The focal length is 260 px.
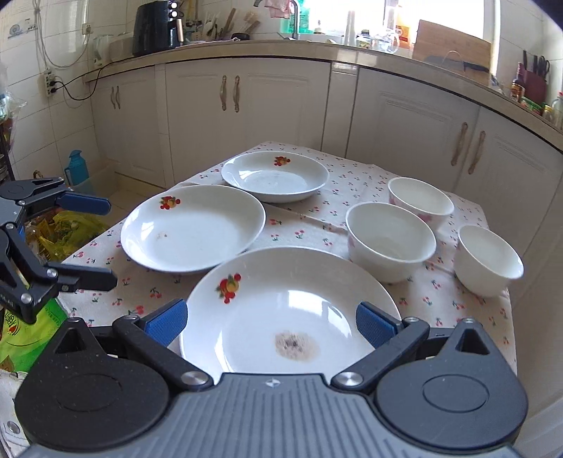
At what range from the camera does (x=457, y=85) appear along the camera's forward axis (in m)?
0.469

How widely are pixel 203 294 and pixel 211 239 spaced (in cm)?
11.8

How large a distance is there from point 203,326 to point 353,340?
0.130 metres

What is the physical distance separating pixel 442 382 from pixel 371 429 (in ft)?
0.079

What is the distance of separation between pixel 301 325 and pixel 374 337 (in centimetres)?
12.4

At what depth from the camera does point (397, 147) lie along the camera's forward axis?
2.311 feet

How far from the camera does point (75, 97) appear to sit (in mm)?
1145

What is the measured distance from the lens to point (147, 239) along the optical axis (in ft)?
1.022

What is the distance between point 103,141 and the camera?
1.424 meters

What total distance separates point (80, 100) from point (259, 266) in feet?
6.022

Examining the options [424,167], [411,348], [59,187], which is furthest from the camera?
[424,167]

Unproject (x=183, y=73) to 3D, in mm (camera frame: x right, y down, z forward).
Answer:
(-378, -708, 890)

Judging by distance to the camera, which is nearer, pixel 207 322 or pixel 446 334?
pixel 446 334

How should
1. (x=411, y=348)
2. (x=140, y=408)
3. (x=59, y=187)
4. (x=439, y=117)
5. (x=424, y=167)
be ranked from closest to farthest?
(x=140, y=408)
(x=411, y=348)
(x=59, y=187)
(x=439, y=117)
(x=424, y=167)

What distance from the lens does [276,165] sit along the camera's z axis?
0.495m

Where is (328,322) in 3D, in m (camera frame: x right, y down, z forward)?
(0.050, 0.074, 0.228)

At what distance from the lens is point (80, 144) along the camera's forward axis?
1344 mm

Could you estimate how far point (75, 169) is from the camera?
122.7 centimetres

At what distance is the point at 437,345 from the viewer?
76 millimetres

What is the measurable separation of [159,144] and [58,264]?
1257 millimetres

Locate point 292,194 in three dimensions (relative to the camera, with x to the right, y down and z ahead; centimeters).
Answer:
(2.8, -6.6, 36.3)

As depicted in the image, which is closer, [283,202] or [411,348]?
[411,348]

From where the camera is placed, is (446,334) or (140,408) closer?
(140,408)
